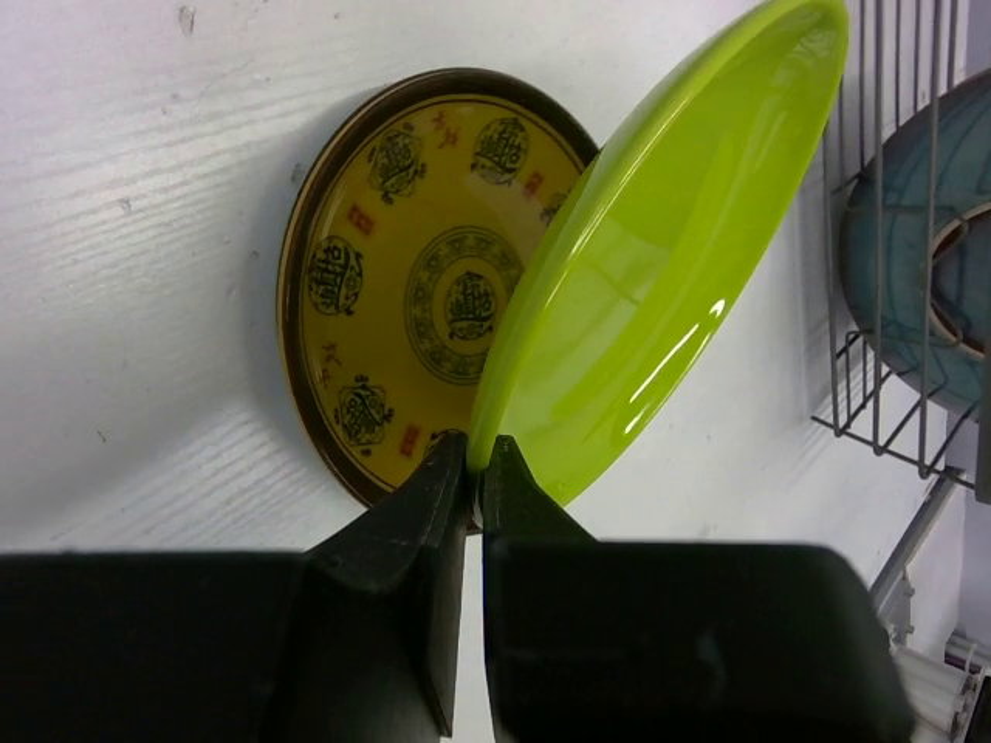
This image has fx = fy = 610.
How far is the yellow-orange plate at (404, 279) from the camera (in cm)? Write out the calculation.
Real span ≈ 12.5 cm
Opposite edges: (319, 453), (490, 74)
Span in the image = sqrt((490 - 319)^2 + (453 - 74)^2) = 416 px
Distance = focal length * real span / span in the image = 610 * 12.5 / 416 = 18.3 cm
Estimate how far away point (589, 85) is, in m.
0.241
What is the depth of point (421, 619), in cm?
7.6
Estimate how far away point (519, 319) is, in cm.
12.3
